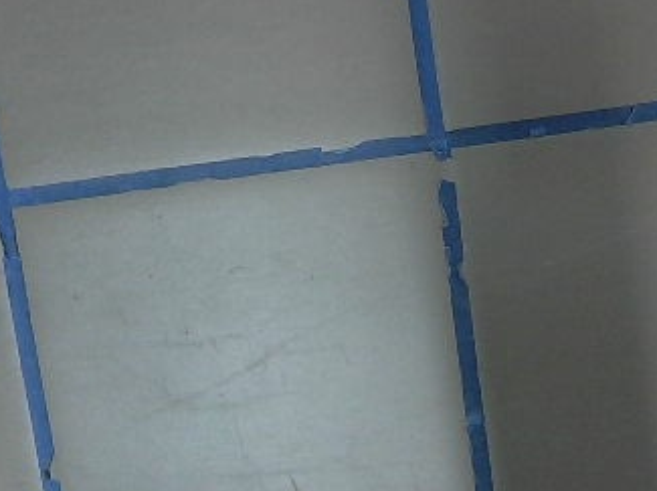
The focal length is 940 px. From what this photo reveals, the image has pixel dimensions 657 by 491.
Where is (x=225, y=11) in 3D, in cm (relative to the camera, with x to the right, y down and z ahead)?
(-5.4, -12.4, 49.8)

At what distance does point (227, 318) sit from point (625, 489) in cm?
24.2

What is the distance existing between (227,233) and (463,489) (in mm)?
195

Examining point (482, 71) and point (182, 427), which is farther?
point (182, 427)

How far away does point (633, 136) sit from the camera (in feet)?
1.617

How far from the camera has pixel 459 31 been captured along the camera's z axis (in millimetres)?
492

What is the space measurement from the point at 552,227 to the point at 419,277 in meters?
0.077

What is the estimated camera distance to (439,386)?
1.696ft

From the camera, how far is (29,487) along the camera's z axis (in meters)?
0.539

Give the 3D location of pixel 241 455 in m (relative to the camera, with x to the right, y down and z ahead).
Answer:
(-0.048, 0.118, 0.529)

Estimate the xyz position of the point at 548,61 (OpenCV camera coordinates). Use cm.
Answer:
(11.7, -9.8, 49.1)

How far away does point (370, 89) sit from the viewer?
499mm

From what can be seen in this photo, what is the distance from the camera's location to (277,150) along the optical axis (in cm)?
50.6

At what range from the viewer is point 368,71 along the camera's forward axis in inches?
19.59

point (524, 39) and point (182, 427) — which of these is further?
point (182, 427)

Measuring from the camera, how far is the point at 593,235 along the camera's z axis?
1.643 feet

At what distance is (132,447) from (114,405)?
26mm

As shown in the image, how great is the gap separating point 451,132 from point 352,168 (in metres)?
0.057

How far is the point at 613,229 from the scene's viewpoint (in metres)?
0.500

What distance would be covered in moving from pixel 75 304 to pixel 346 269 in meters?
0.150
